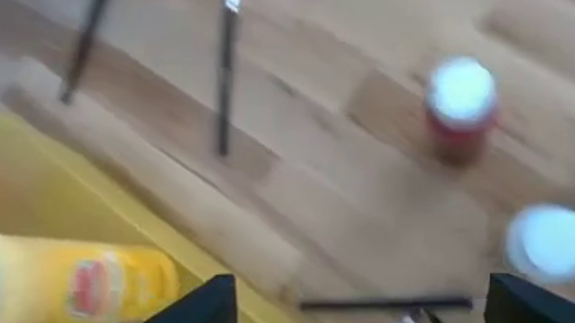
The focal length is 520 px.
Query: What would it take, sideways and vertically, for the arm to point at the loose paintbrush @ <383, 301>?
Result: 0.028 m right, 0.116 m down
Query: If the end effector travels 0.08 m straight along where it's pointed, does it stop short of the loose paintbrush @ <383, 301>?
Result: yes
